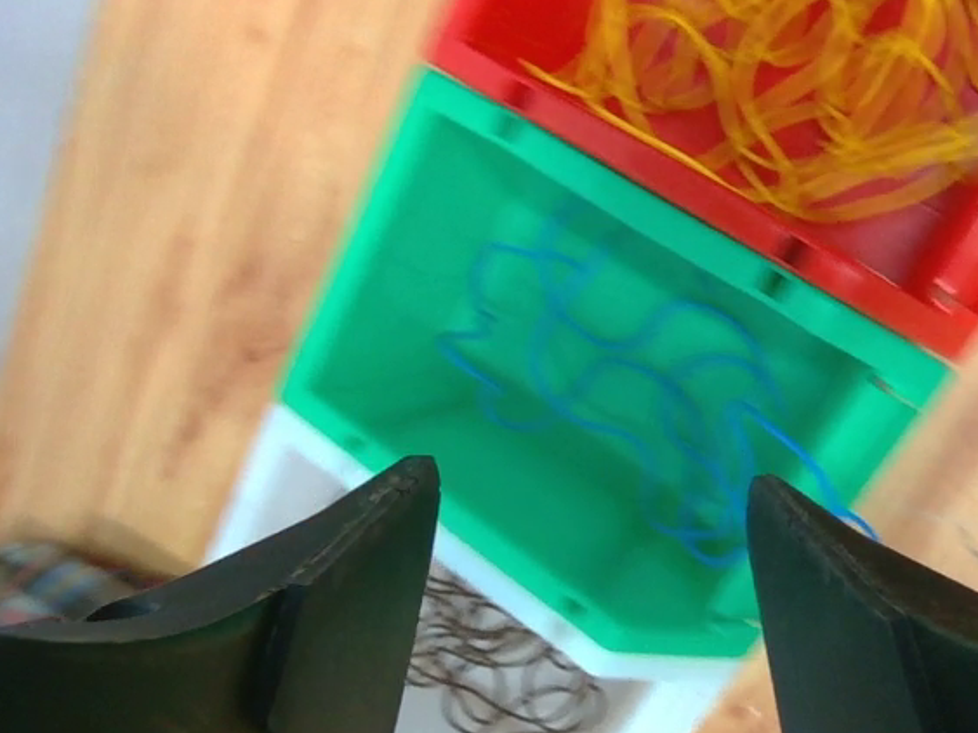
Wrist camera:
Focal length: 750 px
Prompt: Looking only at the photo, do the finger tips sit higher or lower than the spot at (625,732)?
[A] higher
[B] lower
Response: A

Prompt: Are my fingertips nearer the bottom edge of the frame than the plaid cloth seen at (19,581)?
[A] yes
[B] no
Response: B

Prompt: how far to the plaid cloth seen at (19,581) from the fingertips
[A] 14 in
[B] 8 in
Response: A

